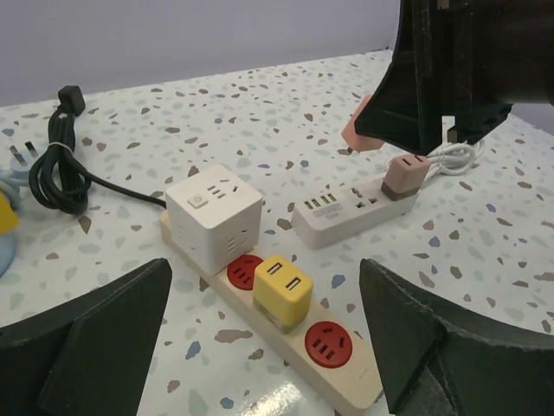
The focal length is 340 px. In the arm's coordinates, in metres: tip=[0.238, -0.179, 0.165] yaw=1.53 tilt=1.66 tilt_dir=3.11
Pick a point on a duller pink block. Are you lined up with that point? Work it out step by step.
Duller pink block: at (404, 172)
Spot straight below the gripper: (251, 393)
Gap right in the image ≈ 0.145 m
Gap up in the image ≈ 0.194 m
Image right, in the arm's axes = (cos(yaw), sin(yaw)) = (cos(1.53), sin(1.53)) = (0.041, 0.999)
Image up, in the arm's axes = (-sin(yaw), cos(yaw)) = (-0.999, 0.041)
Move = gap right × image right + gap up × image up = 0.145 × (0.041, 0.999) + 0.194 × (-0.999, 0.041) = (-0.188, 0.153) m
Target = tip + move = (0.238, -0.179) + (-0.188, 0.153) = (0.050, -0.026) m
Length of the move = √((-0.188)² + 0.153²) = 0.242 m
Lined up (within 0.02 m)? 0.242 ≥ 0.02, so no
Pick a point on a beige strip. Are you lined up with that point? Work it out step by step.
Beige strip: at (286, 340)
Spot straight below the gripper: (251, 393)
Gap right in the image ≈ 0.023 m
Gap up in the image ≈ 0.029 m
Image right, in the arm's axes = (cos(yaw), sin(yaw)) = (cos(1.53), sin(1.53)) = (0.041, 0.999)
Image up, in the arm's axes = (-sin(yaw), cos(yaw)) = (-0.999, 0.041)
Move = gap right × image right + gap up × image up = 0.023 × (0.041, 0.999) + 0.029 × (-0.999, 0.041) = (-0.028, 0.024) m
Target = tip + move = (0.238, -0.179) + (-0.028, 0.024) = (0.210, -0.155) m
Length of the move = √((-0.028)² + 0.024²) = 0.037 m
Lined up (within 0.02 m)? 0.037 ≥ 0.02, so no
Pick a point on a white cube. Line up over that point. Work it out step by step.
White cube: at (212, 212)
Spot straight below the gripper: (251, 393)
Gap right in the image ≈ -0.040 m
Gap up in the image ≈ 0.096 m
Image right, in the arm's axes = (cos(yaw), sin(yaw)) = (cos(1.53), sin(1.53)) = (0.041, 0.999)
Image up, in the arm's axes = (-sin(yaw), cos(yaw)) = (-0.999, 0.041)
Move = gap right × image right + gap up × image up = -0.040 × (0.041, 0.999) + 0.096 × (-0.999, 0.041) = (-0.098, -0.036) m
Target = tip + move = (0.238, -0.179) + (-0.098, -0.036) = (0.140, -0.215) m
Length of the move = √((-0.098)² + (-0.036)²) = 0.104 m
Lined up before moving (within 0.02 m)? 0.104 ≥ 0.02, so no
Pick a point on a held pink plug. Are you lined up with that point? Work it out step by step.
Held pink plug: at (360, 139)
Spot straight below the gripper: (251, 393)
Gap right in the image ≈ 0.078 m
Gap up in the image ≈ 0.161 m
Image right, in the arm's axes = (cos(yaw), sin(yaw)) = (cos(1.53), sin(1.53)) = (0.041, 0.999)
Image up, in the arm's axes = (-sin(yaw), cos(yaw)) = (-0.999, 0.041)
Move = gap right × image right + gap up × image up = 0.078 × (0.041, 0.999) + 0.161 × (-0.999, 0.041) = (-0.158, 0.085) m
Target = tip + move = (0.238, -0.179) + (-0.158, 0.085) = (0.080, -0.094) m
Length of the move = √((-0.158)² + 0.085²) = 0.179 m
Lined up (within 0.02 m)? 0.179 ≥ 0.02, so no
